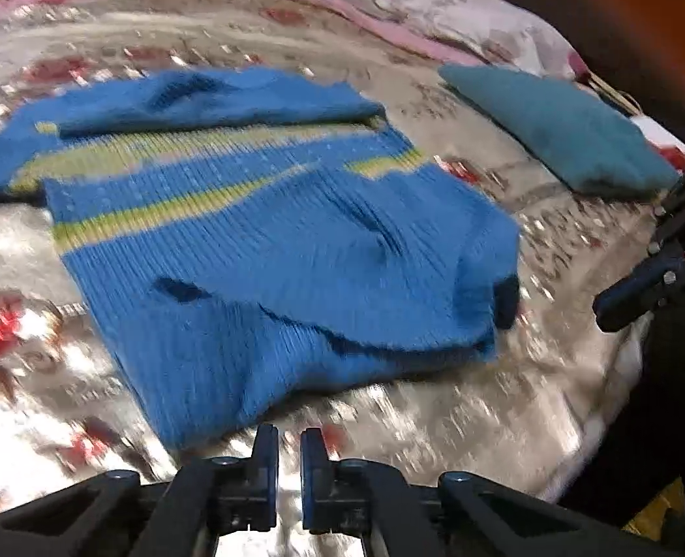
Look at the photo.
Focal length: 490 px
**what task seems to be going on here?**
It looks like the gripper is handling or folding a sweater laid out on a patterned cover.

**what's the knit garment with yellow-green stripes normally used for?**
It's worn on the upper body to keep warm.

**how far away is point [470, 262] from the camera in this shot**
318 mm

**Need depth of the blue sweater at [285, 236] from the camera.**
307 mm

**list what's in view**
A blue striped knit sweater, a shiny patterned cover, a folded teal cloth, some pink and white fabric, and black gripper parts.

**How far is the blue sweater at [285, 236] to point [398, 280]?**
76 mm

